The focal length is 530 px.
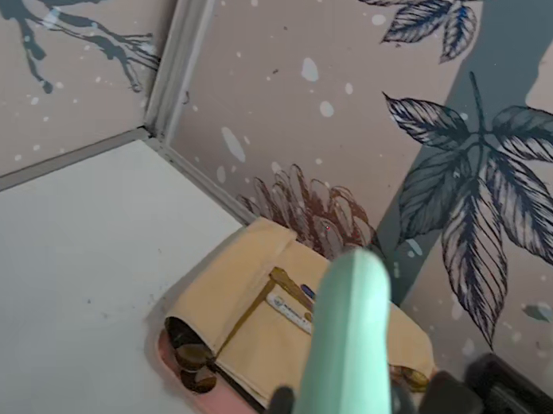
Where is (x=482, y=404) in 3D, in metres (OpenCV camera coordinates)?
(0.077, 0.066, 0.207)

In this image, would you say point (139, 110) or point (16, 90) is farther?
point (139, 110)

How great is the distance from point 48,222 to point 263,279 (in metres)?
0.287

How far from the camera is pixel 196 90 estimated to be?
93.4 cm

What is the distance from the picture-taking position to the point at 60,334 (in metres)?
0.636

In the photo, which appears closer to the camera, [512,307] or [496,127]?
[496,127]

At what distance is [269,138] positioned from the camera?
34.75 inches

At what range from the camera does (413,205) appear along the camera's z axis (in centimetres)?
78.4

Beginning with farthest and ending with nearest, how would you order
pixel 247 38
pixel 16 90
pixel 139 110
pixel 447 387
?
pixel 139 110 > pixel 247 38 > pixel 16 90 > pixel 447 387

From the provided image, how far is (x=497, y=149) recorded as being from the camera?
2.243 feet

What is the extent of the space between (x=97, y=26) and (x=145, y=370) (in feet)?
1.487

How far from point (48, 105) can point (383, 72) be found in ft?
1.584

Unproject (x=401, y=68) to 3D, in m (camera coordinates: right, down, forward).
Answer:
(0.175, -0.182, 0.715)

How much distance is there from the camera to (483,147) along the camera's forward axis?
2.277ft

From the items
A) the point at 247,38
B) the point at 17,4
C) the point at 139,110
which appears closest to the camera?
the point at 17,4

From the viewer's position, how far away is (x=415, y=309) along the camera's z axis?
848 mm

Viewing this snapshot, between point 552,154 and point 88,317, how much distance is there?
58.3cm

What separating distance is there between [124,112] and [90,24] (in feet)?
0.601

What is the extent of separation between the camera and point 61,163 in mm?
837

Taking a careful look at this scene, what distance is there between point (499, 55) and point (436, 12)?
0.097m

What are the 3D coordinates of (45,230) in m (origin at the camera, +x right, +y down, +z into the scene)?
(-0.285, 0.019, 0.727)

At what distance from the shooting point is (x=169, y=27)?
0.906m

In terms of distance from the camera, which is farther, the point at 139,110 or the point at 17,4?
the point at 139,110
